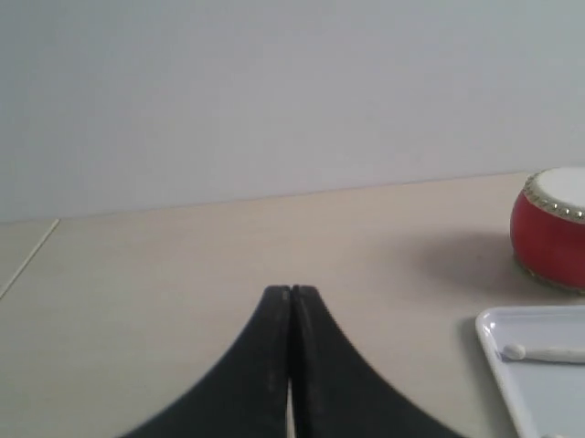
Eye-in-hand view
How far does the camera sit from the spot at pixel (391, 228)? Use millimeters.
645 millimeters.

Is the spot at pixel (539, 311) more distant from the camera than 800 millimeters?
no

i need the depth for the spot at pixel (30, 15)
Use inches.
Looks like 23.9 inches.

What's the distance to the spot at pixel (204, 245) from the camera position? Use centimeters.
Around 65.1 centimeters.

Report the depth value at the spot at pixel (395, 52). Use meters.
Looks like 0.651 meters.

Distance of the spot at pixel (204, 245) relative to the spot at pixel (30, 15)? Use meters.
It comes to 0.386 meters.

